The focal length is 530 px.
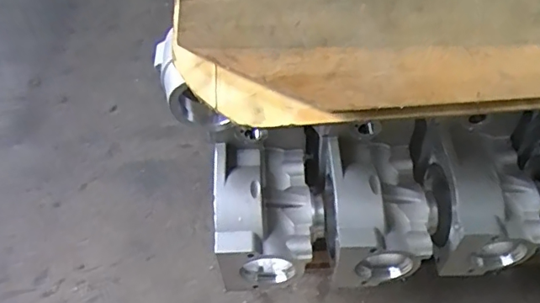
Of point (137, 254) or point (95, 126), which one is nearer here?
point (137, 254)

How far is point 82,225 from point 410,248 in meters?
0.664

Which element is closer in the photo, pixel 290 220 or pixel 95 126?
pixel 290 220

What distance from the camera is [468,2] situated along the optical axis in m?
0.634

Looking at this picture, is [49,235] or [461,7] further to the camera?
[49,235]

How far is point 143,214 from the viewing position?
1036 millimetres

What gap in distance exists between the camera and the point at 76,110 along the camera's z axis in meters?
1.180

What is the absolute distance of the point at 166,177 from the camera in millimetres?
1093

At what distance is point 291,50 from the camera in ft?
1.932

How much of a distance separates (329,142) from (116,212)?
52.9 cm

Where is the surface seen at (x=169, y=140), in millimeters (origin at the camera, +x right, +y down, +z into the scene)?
(-215, -24, 1123)

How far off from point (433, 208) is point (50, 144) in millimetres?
825

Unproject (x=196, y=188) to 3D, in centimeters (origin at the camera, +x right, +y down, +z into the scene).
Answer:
(-14.6, 7.4, 104.5)

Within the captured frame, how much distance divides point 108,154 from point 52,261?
0.253 m

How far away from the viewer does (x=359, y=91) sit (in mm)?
548

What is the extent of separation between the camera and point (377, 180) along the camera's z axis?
0.684 meters

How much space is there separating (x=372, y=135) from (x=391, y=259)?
0.176 meters

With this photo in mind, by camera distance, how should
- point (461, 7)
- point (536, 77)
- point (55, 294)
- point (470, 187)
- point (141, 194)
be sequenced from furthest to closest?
point (141, 194) > point (55, 294) > point (470, 187) > point (461, 7) > point (536, 77)

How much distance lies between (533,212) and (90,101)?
91.2 cm

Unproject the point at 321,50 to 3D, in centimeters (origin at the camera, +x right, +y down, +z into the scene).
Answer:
(5.8, -11.2, 58.7)

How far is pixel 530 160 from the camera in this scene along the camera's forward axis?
807mm

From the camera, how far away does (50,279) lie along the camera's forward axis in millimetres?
973

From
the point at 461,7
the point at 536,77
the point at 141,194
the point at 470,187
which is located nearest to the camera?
the point at 536,77
